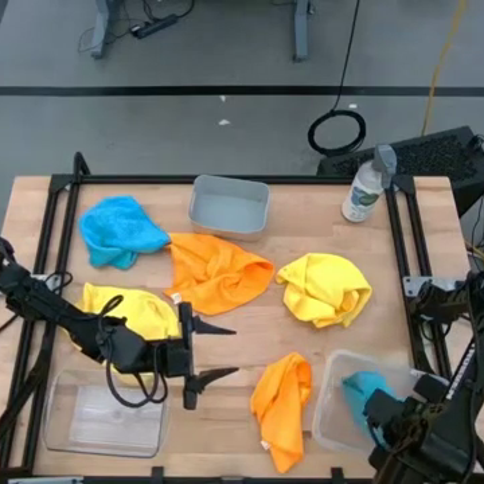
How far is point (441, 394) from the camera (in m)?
0.72
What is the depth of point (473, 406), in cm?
56.5
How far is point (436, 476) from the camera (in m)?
0.59
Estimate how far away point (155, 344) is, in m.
0.72
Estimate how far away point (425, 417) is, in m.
0.59
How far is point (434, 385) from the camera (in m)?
0.73
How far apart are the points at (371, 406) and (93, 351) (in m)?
0.48
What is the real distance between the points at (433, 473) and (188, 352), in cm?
40.5
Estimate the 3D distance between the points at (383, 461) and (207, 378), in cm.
32.7
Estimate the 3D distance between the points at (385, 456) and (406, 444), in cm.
15.8
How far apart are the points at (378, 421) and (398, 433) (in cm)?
3.9
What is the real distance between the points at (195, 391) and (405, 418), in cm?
34.4
